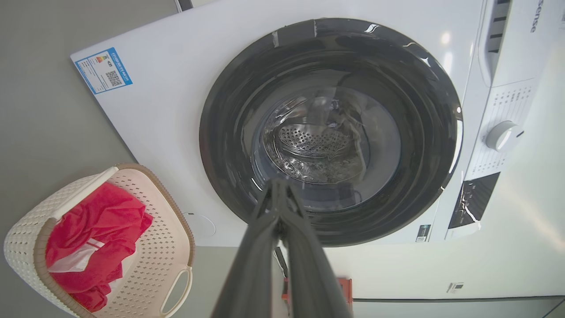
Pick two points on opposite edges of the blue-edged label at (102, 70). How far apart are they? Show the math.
Physical size ≈ 6.5 cm
Endpoints: (96, 54), (110, 89)
Apparent size = √((110 − 96)² + (89 − 54)²) = 38 px
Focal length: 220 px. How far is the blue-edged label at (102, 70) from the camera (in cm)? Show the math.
Distance from the camera = focal length × physical size / apparent size = 220 × 6.5 / 38 = 37.6 cm
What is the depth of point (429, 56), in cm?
28.5
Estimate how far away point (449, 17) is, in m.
0.274
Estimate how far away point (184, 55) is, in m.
0.351
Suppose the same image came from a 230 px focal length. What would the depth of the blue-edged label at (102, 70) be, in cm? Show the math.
Distance from the camera = focal length × physical size / apparent size = 230 × 6.5 / 38 = 39.3 cm
